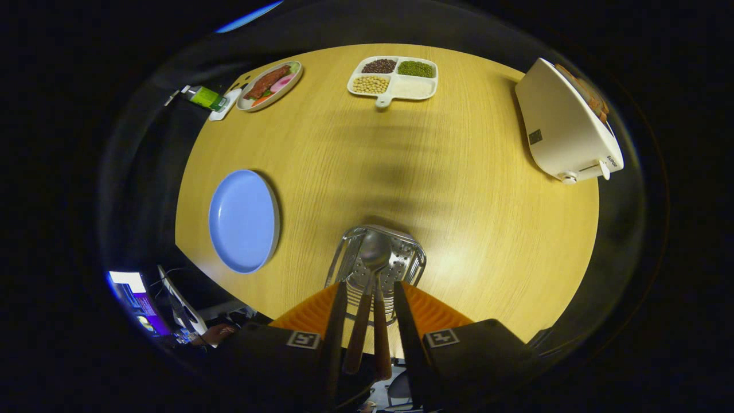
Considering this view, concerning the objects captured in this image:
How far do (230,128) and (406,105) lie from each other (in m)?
0.457

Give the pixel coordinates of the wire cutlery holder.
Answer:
[417,257]

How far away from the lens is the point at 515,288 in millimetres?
196

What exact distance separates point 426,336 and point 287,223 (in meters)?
0.276

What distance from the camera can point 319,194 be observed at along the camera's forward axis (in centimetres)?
27.3

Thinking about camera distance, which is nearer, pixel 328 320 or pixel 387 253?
pixel 328 320

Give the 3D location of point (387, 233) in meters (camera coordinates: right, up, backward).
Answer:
(0.018, -0.026, -0.222)

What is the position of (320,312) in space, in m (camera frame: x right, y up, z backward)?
(-0.030, -0.065, -0.093)

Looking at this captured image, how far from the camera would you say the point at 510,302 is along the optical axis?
7.70 inches

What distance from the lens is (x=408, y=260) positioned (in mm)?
221

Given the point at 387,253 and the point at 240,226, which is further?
the point at 240,226

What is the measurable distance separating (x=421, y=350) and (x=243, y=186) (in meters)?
0.380

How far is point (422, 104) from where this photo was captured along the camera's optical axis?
0.250 meters

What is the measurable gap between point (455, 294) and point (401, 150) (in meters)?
0.244

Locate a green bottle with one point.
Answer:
[203, 96]

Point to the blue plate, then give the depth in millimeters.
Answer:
(243, 221), 297 millimeters

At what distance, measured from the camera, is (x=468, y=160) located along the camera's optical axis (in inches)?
9.05

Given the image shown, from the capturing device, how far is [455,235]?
227 millimetres

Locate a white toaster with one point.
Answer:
(565, 125)

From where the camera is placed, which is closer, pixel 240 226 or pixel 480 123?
pixel 480 123

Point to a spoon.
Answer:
[376,250]

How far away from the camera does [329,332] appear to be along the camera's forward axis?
7.3 centimetres
